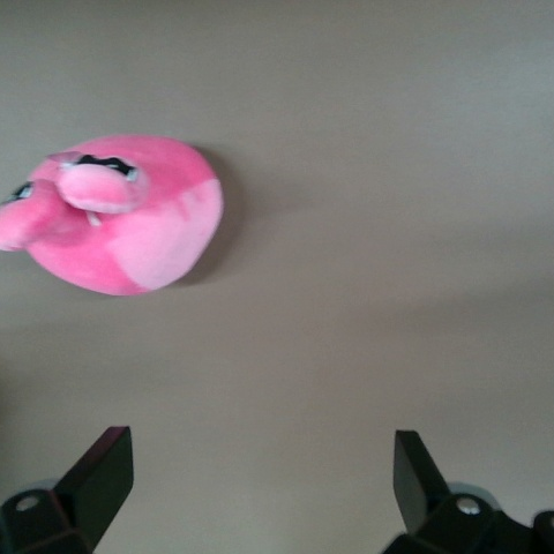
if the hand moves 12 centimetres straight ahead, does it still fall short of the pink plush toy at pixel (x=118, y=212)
yes
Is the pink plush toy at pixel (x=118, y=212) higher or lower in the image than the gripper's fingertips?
higher
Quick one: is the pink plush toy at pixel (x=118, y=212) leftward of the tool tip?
yes
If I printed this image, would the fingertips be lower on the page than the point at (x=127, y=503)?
no
